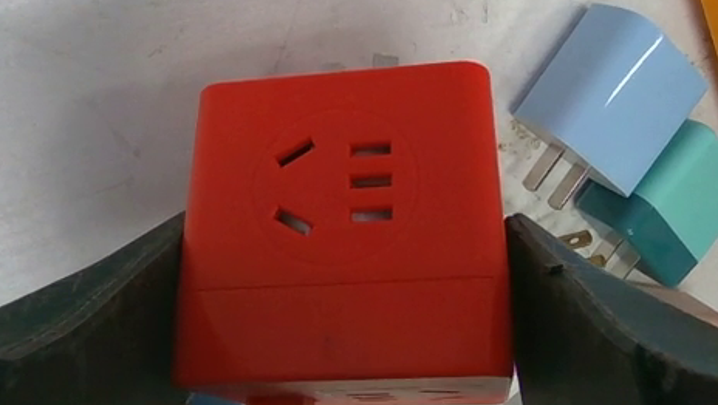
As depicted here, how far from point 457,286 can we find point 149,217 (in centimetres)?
9.6

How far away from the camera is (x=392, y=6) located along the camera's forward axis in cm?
17.9

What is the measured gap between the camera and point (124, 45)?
0.521 feet

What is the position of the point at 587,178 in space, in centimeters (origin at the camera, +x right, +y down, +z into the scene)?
(7.7, -0.8, 22.4)

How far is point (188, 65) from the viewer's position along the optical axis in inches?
6.53

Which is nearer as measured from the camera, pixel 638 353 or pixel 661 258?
pixel 638 353

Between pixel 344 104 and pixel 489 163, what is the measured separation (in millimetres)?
30

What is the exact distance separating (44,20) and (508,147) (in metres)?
0.14

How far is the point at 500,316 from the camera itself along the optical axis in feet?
0.37

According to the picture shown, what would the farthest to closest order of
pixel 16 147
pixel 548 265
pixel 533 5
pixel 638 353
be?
1. pixel 533 5
2. pixel 16 147
3. pixel 548 265
4. pixel 638 353

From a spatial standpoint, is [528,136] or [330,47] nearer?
[330,47]

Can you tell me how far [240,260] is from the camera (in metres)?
0.12

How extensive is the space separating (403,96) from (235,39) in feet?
0.20

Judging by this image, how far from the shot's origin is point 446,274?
0.376 feet

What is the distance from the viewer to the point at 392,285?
0.12 meters

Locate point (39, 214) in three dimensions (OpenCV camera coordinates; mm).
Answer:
(-79, 3, 168)

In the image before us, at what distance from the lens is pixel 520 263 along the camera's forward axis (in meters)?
0.12

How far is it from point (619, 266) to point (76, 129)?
0.608 feet

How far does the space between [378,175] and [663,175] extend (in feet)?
0.40

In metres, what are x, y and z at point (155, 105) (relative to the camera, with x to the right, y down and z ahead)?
(-0.051, -0.024, 0.167)

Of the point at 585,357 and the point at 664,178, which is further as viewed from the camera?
the point at 664,178

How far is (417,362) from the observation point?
0.366 ft

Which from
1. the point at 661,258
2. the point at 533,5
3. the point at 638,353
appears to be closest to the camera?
the point at 638,353
